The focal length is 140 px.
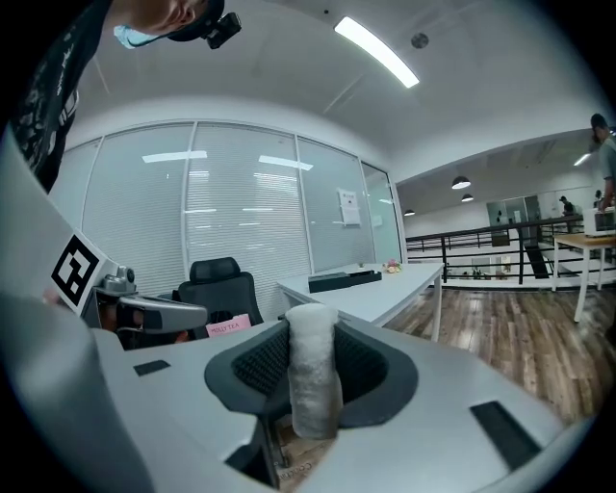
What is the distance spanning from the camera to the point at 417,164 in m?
2.223

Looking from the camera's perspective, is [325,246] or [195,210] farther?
[325,246]

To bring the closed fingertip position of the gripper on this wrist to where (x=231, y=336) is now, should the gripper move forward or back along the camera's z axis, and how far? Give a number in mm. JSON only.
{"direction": "back", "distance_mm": 38}

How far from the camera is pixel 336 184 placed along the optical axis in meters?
1.825

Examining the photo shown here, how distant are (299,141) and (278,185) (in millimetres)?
759

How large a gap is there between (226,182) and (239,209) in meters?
0.284

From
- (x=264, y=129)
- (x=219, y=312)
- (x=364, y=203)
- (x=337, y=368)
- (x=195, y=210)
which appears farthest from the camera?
(x=364, y=203)

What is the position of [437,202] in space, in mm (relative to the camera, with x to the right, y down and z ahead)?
(3297, -1162, 2937)

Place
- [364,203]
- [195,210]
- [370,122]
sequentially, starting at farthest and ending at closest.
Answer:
1. [370,122]
2. [364,203]
3. [195,210]

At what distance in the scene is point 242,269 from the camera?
1167mm

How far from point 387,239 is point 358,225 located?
34.16 inches

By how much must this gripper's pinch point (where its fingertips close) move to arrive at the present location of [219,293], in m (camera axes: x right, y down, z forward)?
(-0.611, 0.261, 0.779)

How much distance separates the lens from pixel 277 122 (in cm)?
147.1

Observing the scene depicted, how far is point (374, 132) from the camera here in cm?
261.5

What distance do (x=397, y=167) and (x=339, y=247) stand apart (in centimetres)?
244.0

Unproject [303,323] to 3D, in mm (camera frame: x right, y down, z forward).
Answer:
(-4, 53, 95)

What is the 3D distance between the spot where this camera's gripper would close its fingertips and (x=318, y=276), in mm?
832

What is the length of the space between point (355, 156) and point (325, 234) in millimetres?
1535

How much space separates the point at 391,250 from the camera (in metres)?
2.474

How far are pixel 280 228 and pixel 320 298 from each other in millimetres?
868

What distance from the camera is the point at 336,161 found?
6.168 feet

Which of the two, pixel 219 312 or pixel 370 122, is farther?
pixel 370 122

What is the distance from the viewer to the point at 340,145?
1.962m

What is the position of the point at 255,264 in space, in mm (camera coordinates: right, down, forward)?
(-476, 147, 1230)

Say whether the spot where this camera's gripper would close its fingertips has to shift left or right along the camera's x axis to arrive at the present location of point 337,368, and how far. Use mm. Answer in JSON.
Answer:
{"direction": "right", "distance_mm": 28}

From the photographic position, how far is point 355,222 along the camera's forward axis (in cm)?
192.5
